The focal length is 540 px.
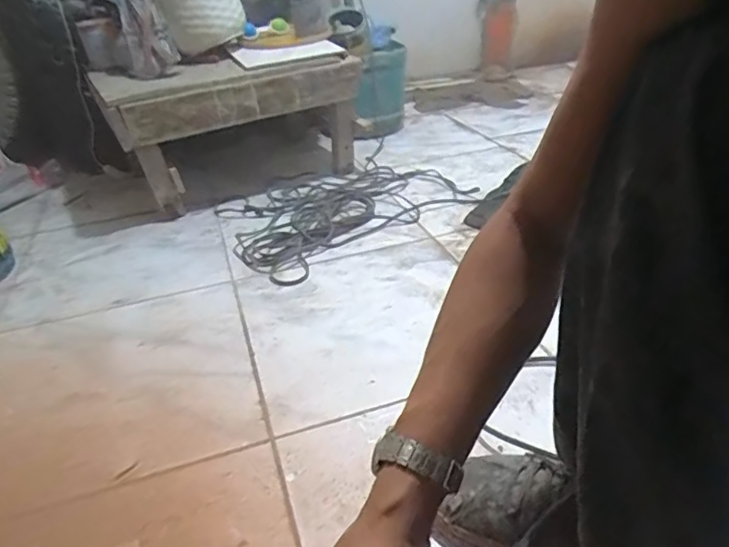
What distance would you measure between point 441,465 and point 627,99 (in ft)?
0.832

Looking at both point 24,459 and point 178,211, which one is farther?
point 178,211

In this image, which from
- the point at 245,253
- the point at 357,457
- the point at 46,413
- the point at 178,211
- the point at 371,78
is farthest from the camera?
the point at 371,78

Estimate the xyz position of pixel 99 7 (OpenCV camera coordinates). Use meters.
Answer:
(-0.557, -0.561, 1.137)

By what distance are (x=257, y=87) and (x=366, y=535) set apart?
96.7 centimetres

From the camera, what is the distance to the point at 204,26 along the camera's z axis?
3.790 ft

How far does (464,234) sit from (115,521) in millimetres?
772

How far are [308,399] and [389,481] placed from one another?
14.54 inches

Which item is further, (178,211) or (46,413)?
(178,211)

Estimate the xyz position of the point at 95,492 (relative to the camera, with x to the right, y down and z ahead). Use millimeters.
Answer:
(-304, 249, 612)

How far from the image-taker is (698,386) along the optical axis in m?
0.331

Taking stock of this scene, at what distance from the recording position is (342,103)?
1.235 metres

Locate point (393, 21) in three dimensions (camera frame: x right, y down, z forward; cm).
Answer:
(9.4, -82.7, 176.8)

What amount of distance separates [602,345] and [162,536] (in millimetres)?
487

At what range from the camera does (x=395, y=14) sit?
1.766 metres

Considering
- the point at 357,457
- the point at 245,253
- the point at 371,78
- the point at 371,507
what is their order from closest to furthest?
the point at 371,507 < the point at 357,457 < the point at 245,253 < the point at 371,78

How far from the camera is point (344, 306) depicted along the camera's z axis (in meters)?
0.895

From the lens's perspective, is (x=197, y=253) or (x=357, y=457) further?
(x=197, y=253)

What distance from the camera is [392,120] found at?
5.031 feet

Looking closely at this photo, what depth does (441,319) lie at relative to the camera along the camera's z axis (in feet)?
1.381

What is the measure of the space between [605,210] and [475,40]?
1.898 m

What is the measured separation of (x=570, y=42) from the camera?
2.133 meters

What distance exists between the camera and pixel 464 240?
1068 mm
